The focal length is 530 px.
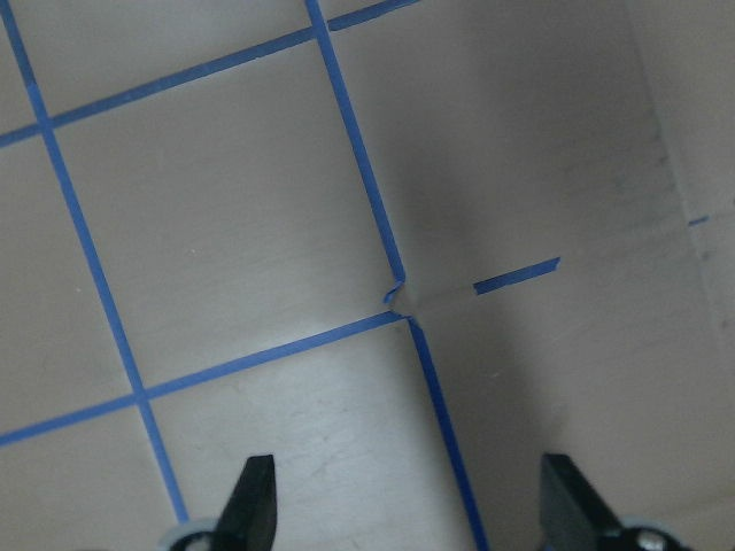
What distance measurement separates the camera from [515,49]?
430 millimetres

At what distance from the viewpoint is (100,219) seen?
1.455ft

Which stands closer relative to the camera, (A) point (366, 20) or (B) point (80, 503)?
(A) point (366, 20)

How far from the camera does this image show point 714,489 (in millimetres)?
454

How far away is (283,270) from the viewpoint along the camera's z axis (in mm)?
445

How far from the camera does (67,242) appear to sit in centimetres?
44.5

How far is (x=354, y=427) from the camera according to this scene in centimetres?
45.4

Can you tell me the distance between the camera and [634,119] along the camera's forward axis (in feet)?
1.419

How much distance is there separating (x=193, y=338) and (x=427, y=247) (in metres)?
0.212

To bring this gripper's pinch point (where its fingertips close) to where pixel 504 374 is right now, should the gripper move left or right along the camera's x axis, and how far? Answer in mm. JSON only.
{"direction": "right", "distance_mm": 100}

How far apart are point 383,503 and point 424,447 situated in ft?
0.201

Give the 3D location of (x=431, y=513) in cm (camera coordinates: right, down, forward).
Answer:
(5.1, 20.6, 45.9)

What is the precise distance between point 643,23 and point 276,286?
36.8cm

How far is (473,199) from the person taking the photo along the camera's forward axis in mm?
439

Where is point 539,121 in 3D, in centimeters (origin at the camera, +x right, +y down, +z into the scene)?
(13.6, -12.6, 43.4)

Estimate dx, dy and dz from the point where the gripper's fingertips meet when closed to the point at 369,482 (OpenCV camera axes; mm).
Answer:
(-15, 120, 297)

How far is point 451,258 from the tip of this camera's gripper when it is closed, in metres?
0.296

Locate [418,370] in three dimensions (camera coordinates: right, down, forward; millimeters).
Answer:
(39, 81, 450)

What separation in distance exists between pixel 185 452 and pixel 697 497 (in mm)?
443

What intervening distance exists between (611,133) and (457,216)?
14.2cm

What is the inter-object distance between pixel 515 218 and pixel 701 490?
285 mm

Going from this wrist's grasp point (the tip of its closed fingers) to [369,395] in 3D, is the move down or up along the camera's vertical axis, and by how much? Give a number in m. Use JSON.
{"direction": "down", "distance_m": 0.044}

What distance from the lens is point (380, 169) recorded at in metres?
0.438

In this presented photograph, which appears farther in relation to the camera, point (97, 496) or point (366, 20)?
point (97, 496)
